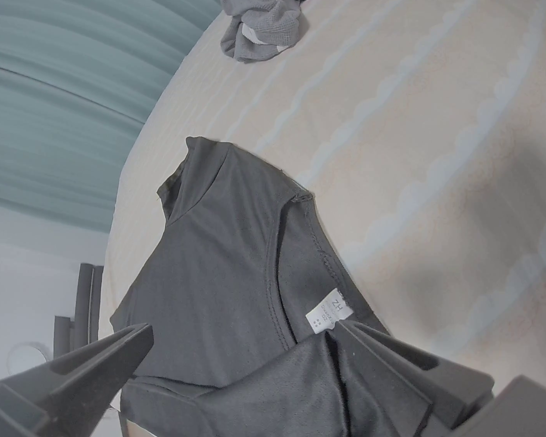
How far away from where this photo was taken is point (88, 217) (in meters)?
1.715

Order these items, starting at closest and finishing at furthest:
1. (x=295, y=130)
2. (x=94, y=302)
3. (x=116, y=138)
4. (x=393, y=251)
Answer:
(x=393, y=251) < (x=295, y=130) < (x=116, y=138) < (x=94, y=302)

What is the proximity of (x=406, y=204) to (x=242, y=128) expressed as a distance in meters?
0.213

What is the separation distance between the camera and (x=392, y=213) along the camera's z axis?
0.123m

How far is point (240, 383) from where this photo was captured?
14.7 cm

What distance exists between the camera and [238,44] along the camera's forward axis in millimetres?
275

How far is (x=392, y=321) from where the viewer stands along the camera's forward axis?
106 mm

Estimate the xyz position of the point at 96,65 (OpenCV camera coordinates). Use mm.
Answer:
(-1097, -1035, 787)

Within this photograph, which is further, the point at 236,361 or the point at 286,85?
the point at 286,85

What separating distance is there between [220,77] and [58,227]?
8.517 feet

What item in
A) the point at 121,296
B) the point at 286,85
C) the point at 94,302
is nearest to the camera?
the point at 286,85

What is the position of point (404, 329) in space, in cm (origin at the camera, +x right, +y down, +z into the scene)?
(8.1, 6.4, 10.0)

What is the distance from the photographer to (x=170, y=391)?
19.9 centimetres

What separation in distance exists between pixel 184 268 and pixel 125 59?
4.902 ft

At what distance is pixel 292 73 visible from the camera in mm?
218

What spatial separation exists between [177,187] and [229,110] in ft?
0.519

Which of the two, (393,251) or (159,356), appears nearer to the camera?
(393,251)

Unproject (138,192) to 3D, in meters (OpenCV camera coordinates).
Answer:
(-0.454, -0.094, 0.582)

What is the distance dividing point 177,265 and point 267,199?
0.183m

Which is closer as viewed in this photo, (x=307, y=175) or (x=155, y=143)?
(x=307, y=175)

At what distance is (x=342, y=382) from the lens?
0.344 ft

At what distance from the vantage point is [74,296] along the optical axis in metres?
1.393

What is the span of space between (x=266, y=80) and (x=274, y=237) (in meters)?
0.224
